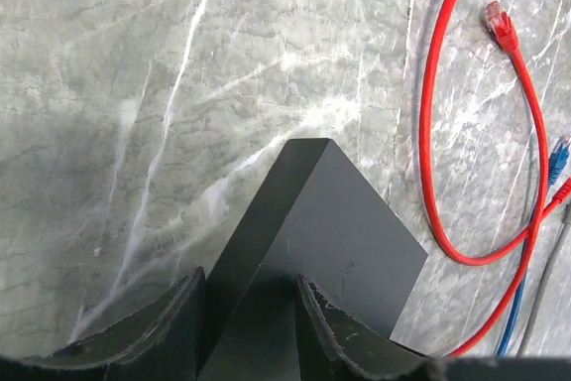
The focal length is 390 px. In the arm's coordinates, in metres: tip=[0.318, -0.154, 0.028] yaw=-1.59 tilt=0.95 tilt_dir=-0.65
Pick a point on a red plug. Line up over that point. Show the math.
Red plug: pixel (499, 21)
Where the gripper would land: (251, 282)
Error right in the image: about 0.202 m
Error up in the image: about 0.142 m
Image right, in the arm's axes = (cos(yaw), sin(yaw)) = (cos(-1.59), sin(-1.59)) = (-0.019, -1.000)
Image up, in the arm's axes = (-sin(yaw), cos(yaw)) = (1.000, -0.019)
Move = error right * image right + error up * image up = 0.202 * (-0.019, -1.000) + 0.142 * (1.000, -0.019) = (0.138, -0.205) m
New position = tip + move = (0.318, -0.154) + (0.138, -0.205) = (0.456, -0.359) m
Length of the move = sqrt(0.138^2 + (-0.205)^2) = 0.247 m
Lined up before moving (within 0.02 m)? 0.247 >= 0.02, so no
